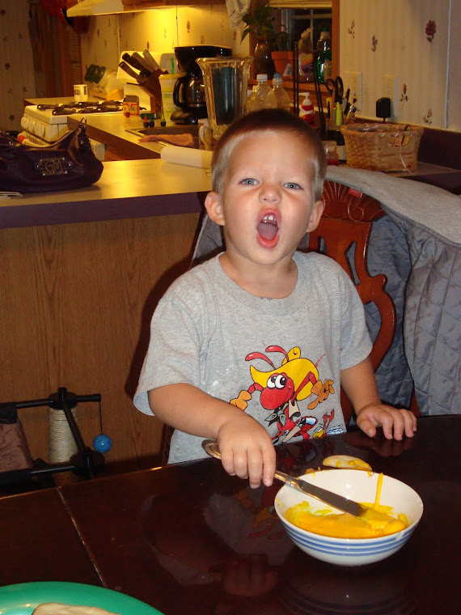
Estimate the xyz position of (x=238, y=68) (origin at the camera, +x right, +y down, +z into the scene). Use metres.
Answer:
(0.03, -0.82, 2.53)

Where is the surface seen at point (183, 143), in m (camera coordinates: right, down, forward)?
(-0.19, -0.65, 2.96)

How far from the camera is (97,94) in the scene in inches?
220

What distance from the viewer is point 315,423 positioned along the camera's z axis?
120 cm

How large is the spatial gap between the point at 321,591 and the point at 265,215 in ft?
1.97

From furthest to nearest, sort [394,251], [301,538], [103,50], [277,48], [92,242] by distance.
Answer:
[103,50], [277,48], [92,242], [394,251], [301,538]

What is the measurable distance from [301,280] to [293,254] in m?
0.06

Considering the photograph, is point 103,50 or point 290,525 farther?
point 103,50

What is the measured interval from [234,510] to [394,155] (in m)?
1.53

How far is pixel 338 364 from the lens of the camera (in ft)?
4.15

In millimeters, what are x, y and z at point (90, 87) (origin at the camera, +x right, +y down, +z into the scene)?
(-1136, -1778, 5992)

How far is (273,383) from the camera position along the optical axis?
116 cm

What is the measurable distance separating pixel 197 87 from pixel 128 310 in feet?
5.31

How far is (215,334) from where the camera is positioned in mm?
1153

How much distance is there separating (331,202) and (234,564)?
3.04 feet

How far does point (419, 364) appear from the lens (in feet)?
4.17

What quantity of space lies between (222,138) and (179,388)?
1.38ft

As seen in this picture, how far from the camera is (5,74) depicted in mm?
7574

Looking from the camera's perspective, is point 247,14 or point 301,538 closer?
point 301,538

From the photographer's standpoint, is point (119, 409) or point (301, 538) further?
point (119, 409)

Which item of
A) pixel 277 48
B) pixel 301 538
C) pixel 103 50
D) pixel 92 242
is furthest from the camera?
pixel 103 50

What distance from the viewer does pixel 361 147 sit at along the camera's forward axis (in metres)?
2.04

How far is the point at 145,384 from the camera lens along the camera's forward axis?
1031mm
